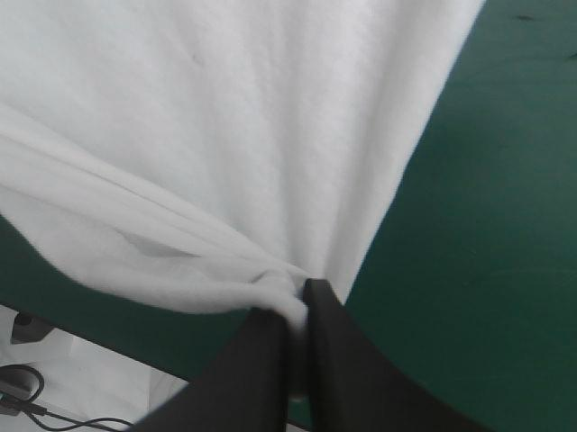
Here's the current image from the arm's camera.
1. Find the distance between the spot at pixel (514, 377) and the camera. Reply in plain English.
I'd estimate 0.179 m.
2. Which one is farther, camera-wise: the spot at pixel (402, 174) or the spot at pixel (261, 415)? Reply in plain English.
The spot at pixel (402, 174) is the more distant one.
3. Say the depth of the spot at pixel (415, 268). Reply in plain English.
It's about 0.164 m away.
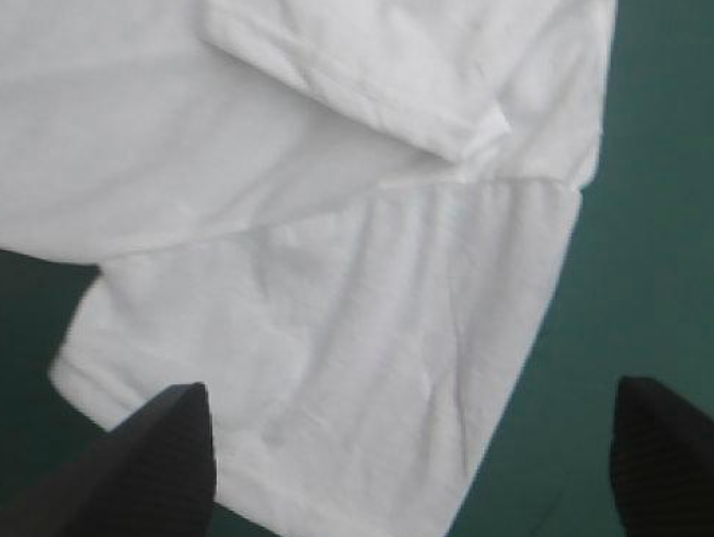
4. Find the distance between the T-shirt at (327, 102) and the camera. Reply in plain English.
I'd estimate 0.319 m.
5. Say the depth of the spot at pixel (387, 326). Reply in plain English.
It's about 0.313 m away.
